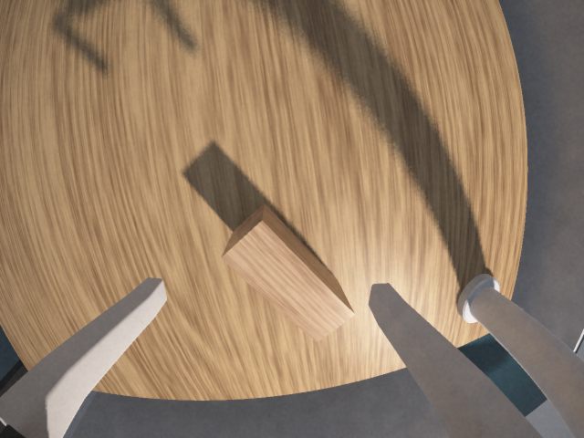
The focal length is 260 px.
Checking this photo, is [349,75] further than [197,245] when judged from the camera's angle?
No

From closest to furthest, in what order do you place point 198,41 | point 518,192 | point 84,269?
point 198,41 < point 84,269 < point 518,192

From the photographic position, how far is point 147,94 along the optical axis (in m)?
0.26

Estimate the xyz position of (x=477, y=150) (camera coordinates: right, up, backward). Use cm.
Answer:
(26.9, 10.0, -30.8)

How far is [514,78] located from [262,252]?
476 mm

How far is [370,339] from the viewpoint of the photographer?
1.214 ft

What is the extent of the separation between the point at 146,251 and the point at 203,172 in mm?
132

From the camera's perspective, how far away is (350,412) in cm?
54.1

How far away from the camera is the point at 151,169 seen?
283mm

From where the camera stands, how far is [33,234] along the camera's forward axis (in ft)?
0.93

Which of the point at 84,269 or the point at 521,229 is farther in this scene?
the point at 521,229

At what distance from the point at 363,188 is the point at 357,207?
0.03 meters

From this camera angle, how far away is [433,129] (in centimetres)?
29.7

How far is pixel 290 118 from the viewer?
0.28 meters

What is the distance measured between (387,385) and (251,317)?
0.53m

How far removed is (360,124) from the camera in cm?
29.0

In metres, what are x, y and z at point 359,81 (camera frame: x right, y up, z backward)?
(0.081, 0.163, -0.277)
